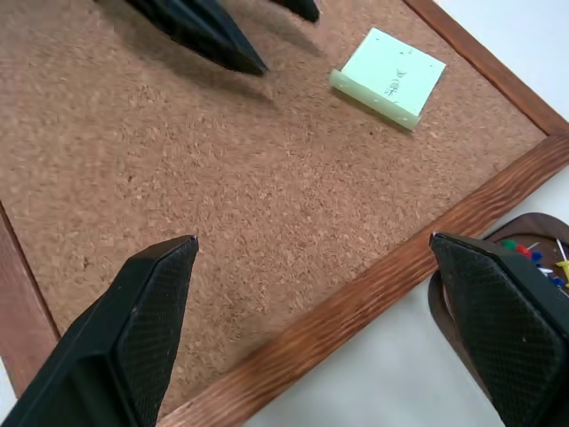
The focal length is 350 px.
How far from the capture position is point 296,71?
0.195m

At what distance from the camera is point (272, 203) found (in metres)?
0.160

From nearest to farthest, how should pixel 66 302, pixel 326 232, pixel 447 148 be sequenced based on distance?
pixel 66 302
pixel 326 232
pixel 447 148

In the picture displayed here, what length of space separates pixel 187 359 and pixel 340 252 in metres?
0.076

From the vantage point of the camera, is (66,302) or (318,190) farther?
(318,190)

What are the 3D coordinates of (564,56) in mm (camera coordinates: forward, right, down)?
(249, 204, -113)

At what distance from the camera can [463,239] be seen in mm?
90

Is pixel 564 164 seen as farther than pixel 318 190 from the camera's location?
Yes

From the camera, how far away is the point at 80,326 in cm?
6.1

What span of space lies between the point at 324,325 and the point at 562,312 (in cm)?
9.0

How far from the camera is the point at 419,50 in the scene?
217 millimetres

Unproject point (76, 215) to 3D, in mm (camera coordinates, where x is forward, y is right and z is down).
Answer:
(146, -86, 1)

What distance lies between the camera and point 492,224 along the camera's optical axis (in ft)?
0.553

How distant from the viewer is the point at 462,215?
0.168 m

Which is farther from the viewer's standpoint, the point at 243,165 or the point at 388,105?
the point at 388,105

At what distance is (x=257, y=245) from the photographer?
15.1 centimetres

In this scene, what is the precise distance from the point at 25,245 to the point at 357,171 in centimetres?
14.9

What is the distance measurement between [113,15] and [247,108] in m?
0.097

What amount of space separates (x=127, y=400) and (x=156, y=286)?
0.87 inches

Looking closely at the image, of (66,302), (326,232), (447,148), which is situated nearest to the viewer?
(66,302)

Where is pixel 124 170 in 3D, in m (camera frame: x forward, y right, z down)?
(0.157, -0.070, -0.020)

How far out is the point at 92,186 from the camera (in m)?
0.152

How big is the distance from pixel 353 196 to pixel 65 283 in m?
0.128
